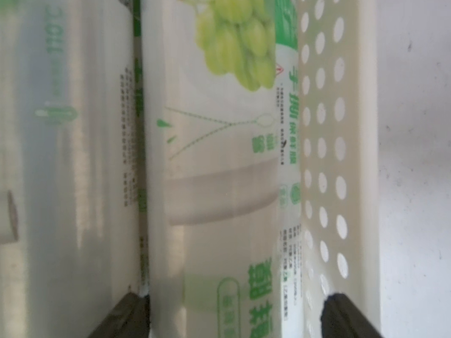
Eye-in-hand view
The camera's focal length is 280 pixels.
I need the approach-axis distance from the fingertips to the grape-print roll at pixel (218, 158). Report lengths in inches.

approx. 0.5 inches

